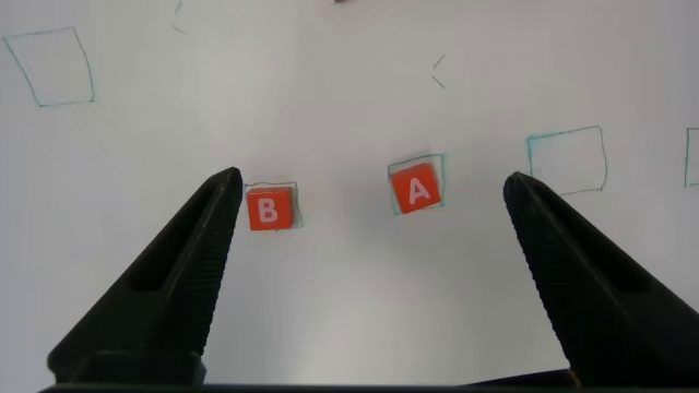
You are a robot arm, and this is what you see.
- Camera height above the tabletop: 26.3 centimetres
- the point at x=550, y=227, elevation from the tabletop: 17.3 centimetres
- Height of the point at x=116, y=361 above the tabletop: 20.8 centimetres
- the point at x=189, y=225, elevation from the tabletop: 17.0 centimetres
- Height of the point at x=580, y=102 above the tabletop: 0.0 centimetres
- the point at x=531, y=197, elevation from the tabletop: 16.2 centimetres
